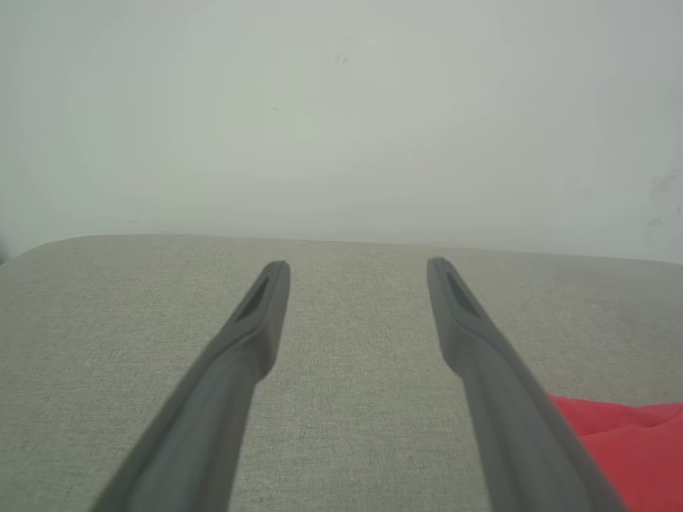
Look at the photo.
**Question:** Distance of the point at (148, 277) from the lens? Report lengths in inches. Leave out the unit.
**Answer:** 15.6

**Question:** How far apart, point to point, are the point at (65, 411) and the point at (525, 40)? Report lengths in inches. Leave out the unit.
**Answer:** 30.5

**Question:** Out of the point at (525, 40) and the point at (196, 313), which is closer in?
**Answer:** point at (196, 313)

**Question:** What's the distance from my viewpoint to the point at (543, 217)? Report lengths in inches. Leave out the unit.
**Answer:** 28.3

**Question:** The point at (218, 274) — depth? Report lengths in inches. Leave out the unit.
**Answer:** 16.1

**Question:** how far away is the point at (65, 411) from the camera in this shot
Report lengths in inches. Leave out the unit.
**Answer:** 9.8

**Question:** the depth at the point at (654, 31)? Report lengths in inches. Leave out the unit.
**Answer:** 21.9

